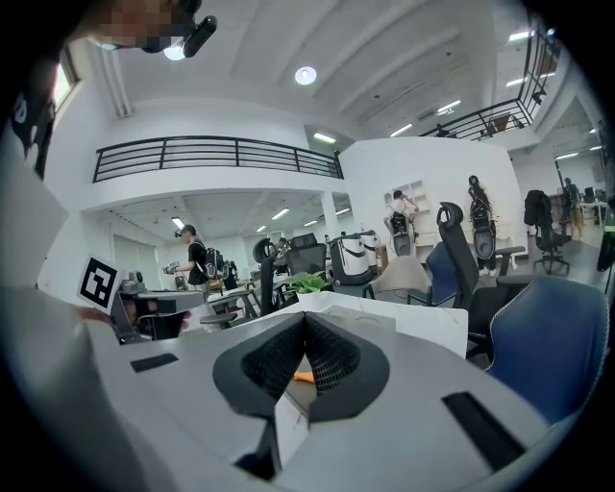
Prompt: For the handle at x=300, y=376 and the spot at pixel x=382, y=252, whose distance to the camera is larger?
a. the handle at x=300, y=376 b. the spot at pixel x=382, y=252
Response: b

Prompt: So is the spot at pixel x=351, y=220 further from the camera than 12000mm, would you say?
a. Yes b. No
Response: b

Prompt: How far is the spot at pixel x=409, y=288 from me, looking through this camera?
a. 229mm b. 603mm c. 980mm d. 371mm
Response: c

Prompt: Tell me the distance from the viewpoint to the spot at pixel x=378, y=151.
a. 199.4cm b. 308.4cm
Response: b

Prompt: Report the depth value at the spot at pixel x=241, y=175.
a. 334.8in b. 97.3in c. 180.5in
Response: b

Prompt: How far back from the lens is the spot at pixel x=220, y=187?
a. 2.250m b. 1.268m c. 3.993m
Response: a

